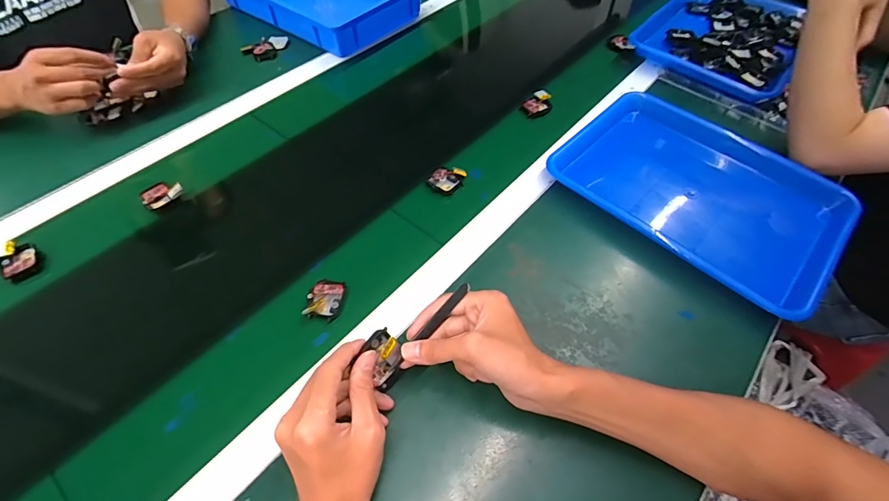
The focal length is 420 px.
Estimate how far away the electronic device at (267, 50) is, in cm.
75.5
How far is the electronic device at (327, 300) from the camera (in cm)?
45.9
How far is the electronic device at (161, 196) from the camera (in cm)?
54.9
